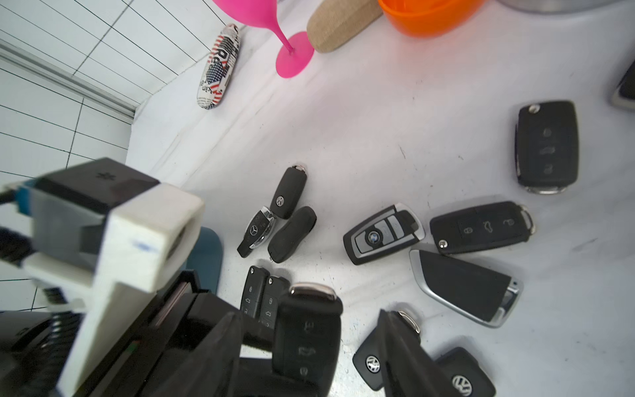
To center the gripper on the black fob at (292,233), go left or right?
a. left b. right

a

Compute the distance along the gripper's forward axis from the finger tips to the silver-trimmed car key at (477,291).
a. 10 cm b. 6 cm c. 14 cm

b

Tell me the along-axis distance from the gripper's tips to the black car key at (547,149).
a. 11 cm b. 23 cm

a

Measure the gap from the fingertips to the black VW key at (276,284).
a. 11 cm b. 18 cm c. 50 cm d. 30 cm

b

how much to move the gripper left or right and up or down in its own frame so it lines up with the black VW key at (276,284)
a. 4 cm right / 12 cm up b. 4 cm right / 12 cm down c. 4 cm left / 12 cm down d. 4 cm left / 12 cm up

c

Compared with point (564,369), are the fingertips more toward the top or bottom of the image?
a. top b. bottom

a

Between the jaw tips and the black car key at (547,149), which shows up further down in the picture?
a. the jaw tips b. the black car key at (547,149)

a

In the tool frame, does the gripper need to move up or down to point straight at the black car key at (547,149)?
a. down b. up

b

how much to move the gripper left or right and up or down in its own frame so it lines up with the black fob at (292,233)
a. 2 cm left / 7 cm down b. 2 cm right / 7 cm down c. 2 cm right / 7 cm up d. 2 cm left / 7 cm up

a

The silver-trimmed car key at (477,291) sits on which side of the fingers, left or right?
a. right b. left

a

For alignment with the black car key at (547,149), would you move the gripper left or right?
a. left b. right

b

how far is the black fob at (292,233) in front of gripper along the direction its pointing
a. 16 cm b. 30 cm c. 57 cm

a

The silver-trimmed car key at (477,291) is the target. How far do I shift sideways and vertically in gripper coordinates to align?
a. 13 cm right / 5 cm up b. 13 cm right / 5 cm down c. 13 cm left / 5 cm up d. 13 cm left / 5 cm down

b

